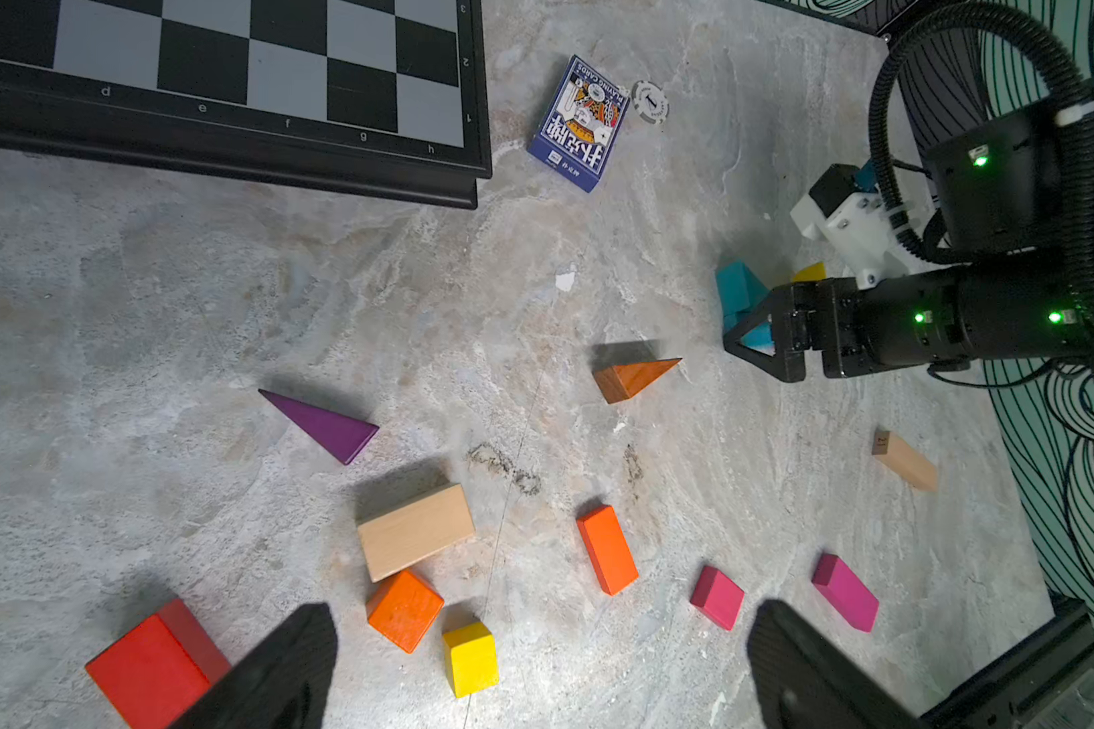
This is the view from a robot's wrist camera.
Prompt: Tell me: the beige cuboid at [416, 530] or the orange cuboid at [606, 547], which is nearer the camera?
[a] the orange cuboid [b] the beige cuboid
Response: b

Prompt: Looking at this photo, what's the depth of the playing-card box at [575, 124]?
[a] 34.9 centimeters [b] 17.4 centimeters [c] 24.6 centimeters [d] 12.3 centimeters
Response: a

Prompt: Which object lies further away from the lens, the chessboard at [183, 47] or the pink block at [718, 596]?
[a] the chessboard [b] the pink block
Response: b

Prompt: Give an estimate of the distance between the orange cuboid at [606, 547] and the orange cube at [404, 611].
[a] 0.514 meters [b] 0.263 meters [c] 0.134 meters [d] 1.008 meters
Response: c

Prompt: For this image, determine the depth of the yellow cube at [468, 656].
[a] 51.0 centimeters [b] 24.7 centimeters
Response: b

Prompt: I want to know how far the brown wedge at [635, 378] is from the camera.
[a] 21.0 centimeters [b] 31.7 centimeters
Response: b

